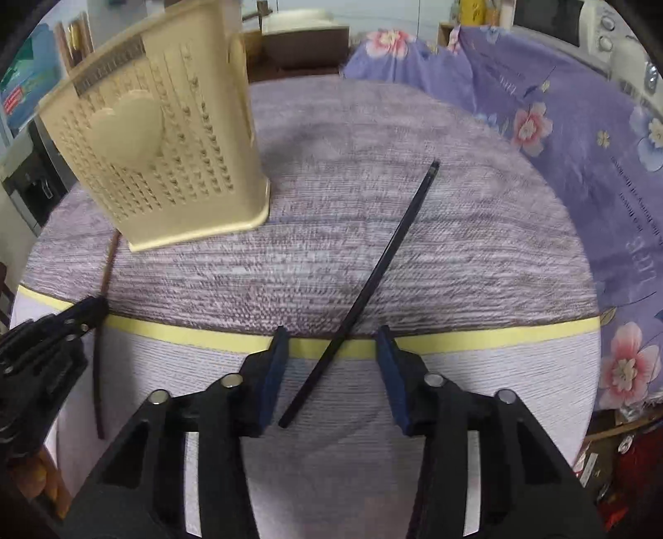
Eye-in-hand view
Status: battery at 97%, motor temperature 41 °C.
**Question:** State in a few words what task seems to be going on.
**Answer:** Picking up chopsticks, perhaps to put in a holder.

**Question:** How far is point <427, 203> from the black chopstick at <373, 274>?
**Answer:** 7.9 centimetres

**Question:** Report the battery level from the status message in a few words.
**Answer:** 97%

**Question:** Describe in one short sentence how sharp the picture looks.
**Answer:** The image is somewhat soft, with fine detail smeared.

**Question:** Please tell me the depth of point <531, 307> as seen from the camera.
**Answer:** 12.8 centimetres

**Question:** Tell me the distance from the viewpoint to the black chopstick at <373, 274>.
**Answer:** 15.0 centimetres

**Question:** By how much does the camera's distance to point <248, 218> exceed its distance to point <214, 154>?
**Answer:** 4.9 centimetres

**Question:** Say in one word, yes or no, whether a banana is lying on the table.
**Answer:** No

